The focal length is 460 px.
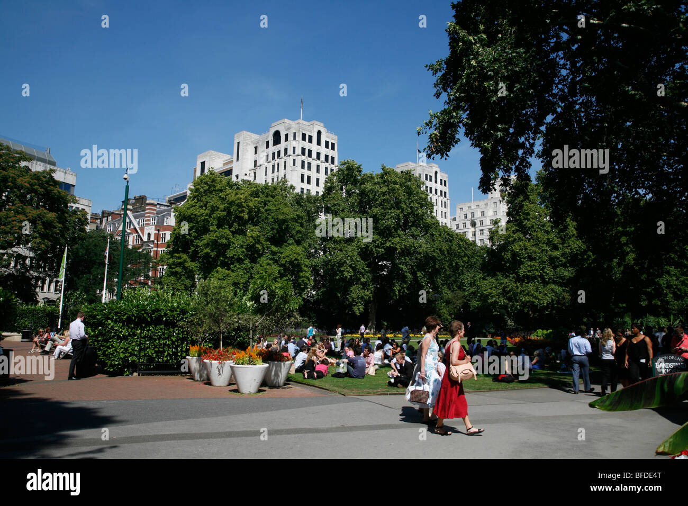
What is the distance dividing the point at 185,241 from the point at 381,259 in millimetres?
19001

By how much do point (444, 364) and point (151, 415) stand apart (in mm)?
5425

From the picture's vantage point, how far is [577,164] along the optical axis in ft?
46.8

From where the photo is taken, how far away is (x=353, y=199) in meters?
47.2

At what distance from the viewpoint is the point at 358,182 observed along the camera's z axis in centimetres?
4981

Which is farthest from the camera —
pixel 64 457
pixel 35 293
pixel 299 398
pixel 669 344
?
pixel 35 293

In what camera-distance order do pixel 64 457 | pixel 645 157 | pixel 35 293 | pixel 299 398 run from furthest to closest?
pixel 35 293 → pixel 645 157 → pixel 299 398 → pixel 64 457

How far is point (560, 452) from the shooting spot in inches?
246

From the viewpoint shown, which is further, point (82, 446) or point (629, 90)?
point (629, 90)

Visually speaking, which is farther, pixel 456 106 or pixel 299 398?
pixel 456 106

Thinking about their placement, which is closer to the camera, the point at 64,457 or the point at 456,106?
the point at 64,457

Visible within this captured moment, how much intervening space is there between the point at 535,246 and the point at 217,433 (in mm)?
39315

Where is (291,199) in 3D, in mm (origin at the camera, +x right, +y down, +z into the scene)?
(-6021, -6142, 52844)

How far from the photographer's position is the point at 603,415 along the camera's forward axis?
967cm

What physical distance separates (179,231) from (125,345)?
2906cm

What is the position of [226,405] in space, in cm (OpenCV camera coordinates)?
(-257, 333, 1009)

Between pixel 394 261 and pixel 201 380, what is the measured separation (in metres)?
32.5

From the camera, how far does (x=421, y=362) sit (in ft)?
26.8

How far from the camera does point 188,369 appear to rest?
52.4 feet

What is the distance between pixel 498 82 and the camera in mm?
13094

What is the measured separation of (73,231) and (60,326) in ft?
36.8

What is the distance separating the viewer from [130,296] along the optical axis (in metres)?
15.5

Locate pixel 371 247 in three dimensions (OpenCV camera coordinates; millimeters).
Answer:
(2694, -539, 44812)
